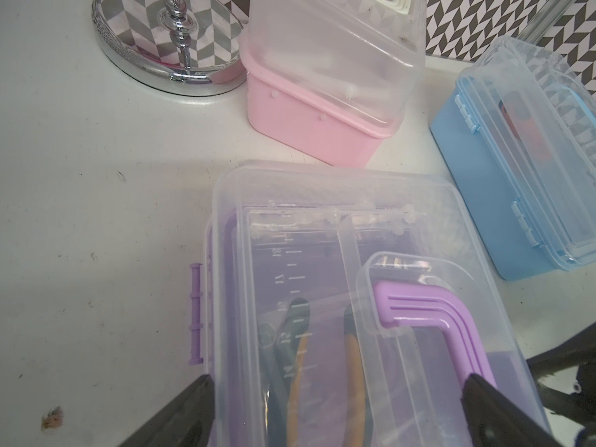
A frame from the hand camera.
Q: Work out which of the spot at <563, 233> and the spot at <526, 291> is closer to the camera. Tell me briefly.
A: The spot at <563, 233>, by the look of it.
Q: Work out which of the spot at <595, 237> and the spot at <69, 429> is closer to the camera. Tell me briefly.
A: The spot at <69, 429>, by the look of it.
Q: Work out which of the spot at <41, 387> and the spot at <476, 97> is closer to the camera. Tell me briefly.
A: The spot at <41, 387>, by the look of it.
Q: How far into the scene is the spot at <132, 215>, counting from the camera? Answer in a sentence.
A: It's about 22.3 cm away.
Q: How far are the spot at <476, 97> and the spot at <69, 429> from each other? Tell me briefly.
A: roughly 47.6 cm
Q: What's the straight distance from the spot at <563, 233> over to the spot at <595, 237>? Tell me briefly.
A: Somewhere around 2.4 cm.
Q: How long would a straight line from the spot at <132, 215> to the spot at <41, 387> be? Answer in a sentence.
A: It's about 11.7 cm.
